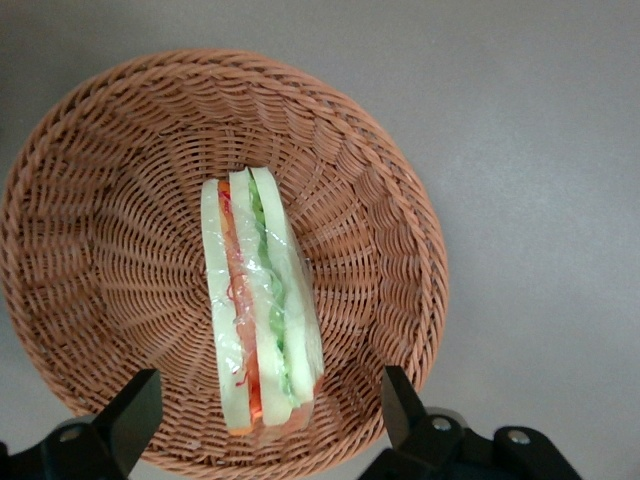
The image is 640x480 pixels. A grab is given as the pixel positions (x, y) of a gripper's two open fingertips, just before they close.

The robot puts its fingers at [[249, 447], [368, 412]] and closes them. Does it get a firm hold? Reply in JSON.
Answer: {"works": false, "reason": "slips"}

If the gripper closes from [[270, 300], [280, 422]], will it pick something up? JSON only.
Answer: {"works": false, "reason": "slips"}

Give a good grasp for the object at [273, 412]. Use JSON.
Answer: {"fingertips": [[205, 328], [325, 311]]}

